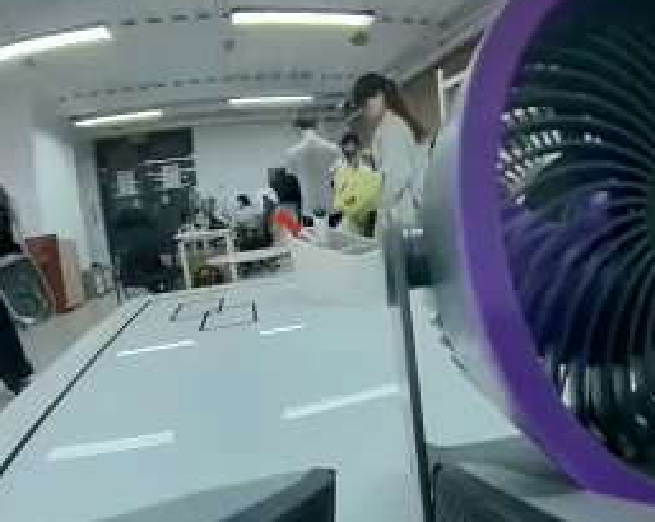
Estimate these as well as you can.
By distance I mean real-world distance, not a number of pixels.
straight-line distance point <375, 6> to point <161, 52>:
241 cm
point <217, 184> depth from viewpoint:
510 cm
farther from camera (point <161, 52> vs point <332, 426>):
point <161, 52>
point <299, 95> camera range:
521 cm
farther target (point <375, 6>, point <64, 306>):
point <64, 306>
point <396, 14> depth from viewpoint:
381 cm
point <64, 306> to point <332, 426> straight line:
520 cm
